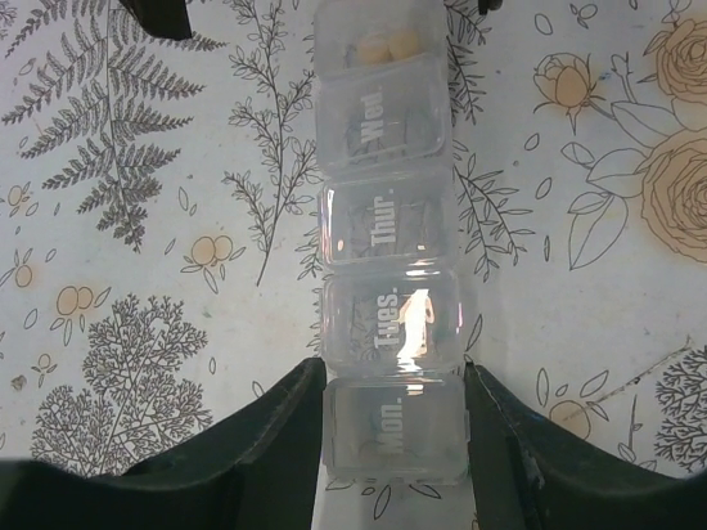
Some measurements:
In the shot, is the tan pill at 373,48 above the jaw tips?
yes
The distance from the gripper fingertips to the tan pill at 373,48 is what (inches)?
approx 4.2 in
